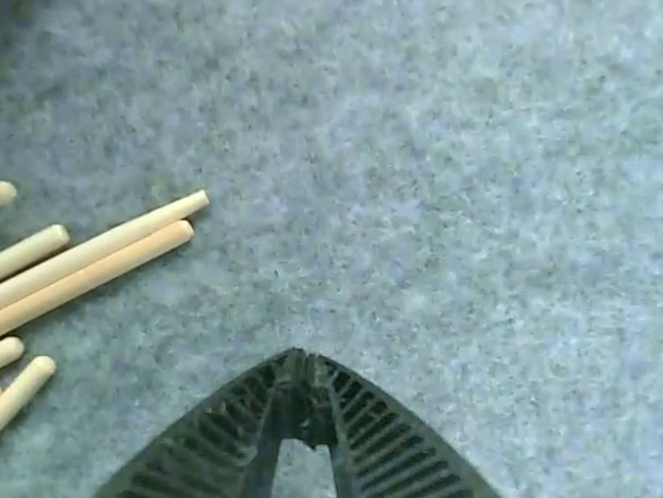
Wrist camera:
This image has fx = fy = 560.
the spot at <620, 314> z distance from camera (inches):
5.4
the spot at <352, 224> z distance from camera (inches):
5.7
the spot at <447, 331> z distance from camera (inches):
5.4
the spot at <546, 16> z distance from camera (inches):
6.0
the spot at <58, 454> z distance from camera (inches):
5.3
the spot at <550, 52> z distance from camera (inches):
5.9
